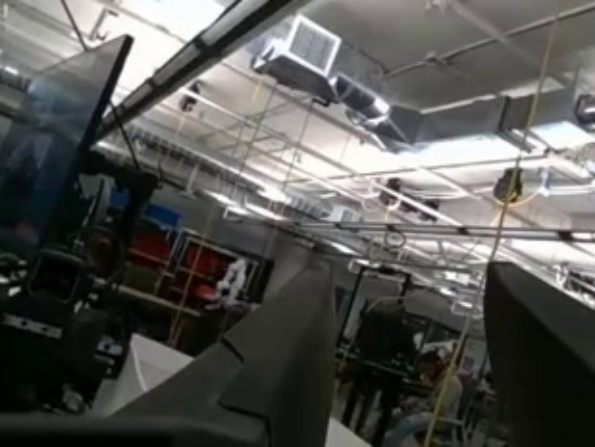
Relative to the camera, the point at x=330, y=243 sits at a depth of 18.2 feet.
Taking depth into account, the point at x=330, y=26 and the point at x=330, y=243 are 7.1 feet apart.
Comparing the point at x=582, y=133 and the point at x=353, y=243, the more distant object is the point at x=353, y=243.
